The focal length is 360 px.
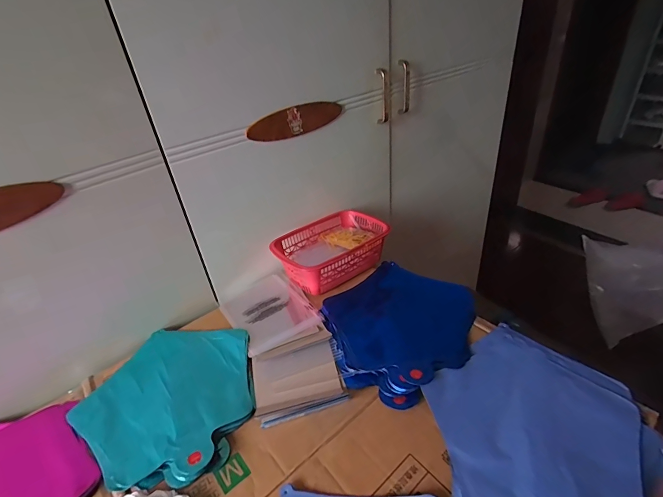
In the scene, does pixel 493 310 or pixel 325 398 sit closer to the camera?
pixel 325 398

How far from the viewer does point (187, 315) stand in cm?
66.3

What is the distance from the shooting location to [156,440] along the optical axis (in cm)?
45.1

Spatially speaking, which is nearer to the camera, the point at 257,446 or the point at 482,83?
the point at 257,446

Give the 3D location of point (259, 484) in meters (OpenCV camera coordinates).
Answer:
(-0.080, 0.263, 0.404)

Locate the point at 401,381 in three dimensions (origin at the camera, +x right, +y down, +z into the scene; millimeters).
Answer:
(93, 175, 481)

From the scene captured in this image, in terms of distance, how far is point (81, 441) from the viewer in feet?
1.53

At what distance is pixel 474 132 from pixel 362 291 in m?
0.74

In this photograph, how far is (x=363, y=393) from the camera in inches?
19.20

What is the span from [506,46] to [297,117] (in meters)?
0.69

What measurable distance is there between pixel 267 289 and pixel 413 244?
876 millimetres

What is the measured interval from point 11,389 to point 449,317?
643 mm

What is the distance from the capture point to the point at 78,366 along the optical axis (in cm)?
56.3

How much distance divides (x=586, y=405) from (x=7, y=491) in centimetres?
69.5

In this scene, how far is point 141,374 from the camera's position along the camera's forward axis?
548 mm

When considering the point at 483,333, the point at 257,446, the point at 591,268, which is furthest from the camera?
the point at 591,268

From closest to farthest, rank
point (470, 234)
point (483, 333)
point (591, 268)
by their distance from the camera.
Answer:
point (483, 333), point (470, 234), point (591, 268)

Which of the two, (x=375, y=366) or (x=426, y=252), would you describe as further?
(x=426, y=252)

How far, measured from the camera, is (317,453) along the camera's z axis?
1.402ft

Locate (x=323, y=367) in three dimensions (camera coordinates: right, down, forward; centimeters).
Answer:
(-1.2, 17.2, 52.5)

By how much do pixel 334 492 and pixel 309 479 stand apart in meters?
0.03

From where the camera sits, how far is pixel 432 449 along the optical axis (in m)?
0.42

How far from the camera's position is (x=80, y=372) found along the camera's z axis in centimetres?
56.4
